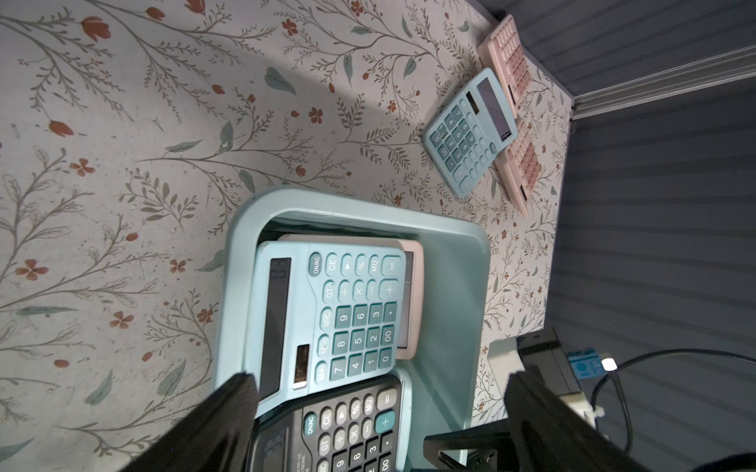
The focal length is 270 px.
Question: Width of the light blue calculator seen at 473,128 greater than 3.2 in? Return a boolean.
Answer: True

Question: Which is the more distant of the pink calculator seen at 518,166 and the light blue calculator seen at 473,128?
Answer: The pink calculator.

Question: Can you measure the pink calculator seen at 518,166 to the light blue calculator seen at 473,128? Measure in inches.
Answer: 5.3 in.

